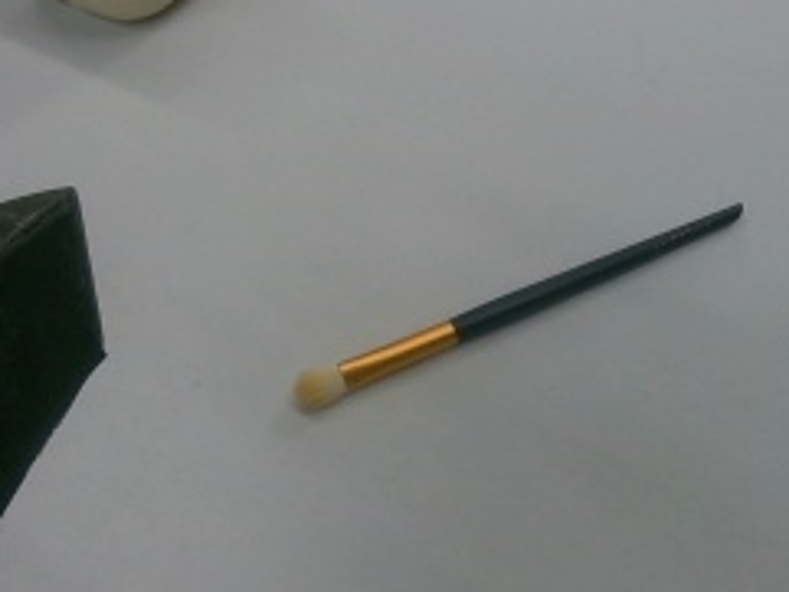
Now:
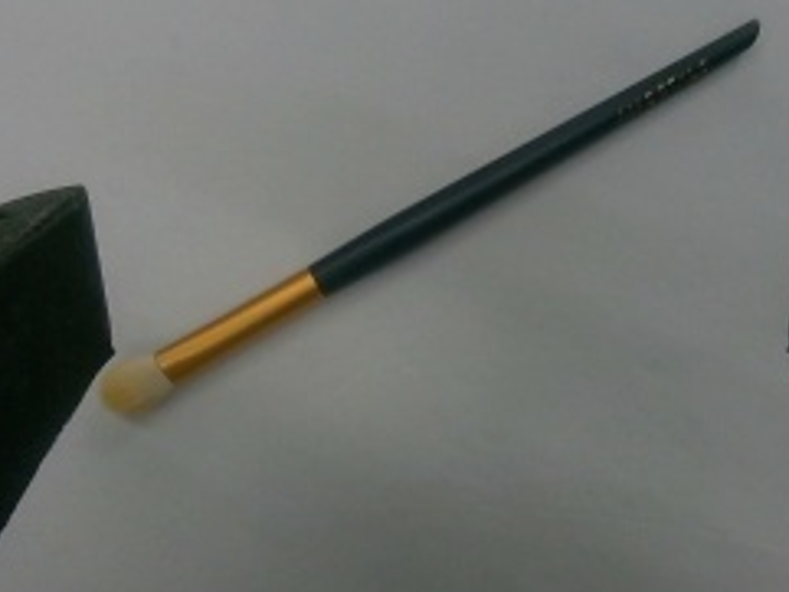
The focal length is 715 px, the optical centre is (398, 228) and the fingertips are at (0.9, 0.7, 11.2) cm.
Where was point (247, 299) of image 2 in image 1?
[405, 335]
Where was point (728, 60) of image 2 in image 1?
[723, 225]
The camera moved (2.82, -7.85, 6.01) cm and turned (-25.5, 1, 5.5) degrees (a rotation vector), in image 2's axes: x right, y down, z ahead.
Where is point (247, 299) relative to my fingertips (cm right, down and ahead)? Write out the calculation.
Same point in image 1: (405, 335)
Lens distortion: small
Corrected for the turn = (405, 335) rotated by (25.5, -1, -5.5) degrees = (387, 9)
Parallax in y = 9 - 299 = -290 px
Pixels from centre = 9 - 228 = -219 px
Depth = (focal length * move down - pixels from centre * move ahead) / parallax = (715 * (-7.85) - (-219) * 6.01) / (-290) = (-5612.75 - (-1316.19)) / (-290) = -4296.56 / (-290) = 14.8 cm
Right of the camera = (x - centre x) * depth / focal length = (247 - 398) * 14.8 / 715 = -3.1 cm
Down from the camera = (y - centre y) * depth / focal length = (299 - 228) * 14.8 / 715 = 1.5 cm
From the fingertips = (right, down, depth) - fingertips = (-3.1, 1.5, 14.8) - (0.9, 0.7, 11.2) = (-4.0, 0.8, 3.6) cm
Between the fingers? no
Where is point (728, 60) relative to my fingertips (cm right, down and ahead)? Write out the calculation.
Same point in image 1: (723, 225)
Lens distortion: small
Corrected for the turn = (723, 225) rotated by (25.5, -1, -5.5) degrees = (727, -151)
Parallax in y = -151 - 60 = -211 px
Pixels from centre = -151 - 228 = -379 px
Depth = (focal length * move down - pixels from centre * move ahead) / parallax = (715 * (-7.85) - (-379) * 6.01) / (-211) = (-5612.75 - (-2277.79)) / (-211) = -3334.96 / (-211) = 15.8 cm
Right of the camera = (x - centre x) * depth / focal length = (728 - 398) * 15.8 / 715 = 7.3 cm
Down from the camera = (y - centre y) * depth / focal length = (60 - 228) * 15.8 / 715 = -3.7 cm
From the fingertips = (right, down, depth) - fingertips = (7.3, -3.7, 15.8) - (0.9, 0.7, 11.2) = (6.4, -4.4, 4.6) cm
Between the fingers? no
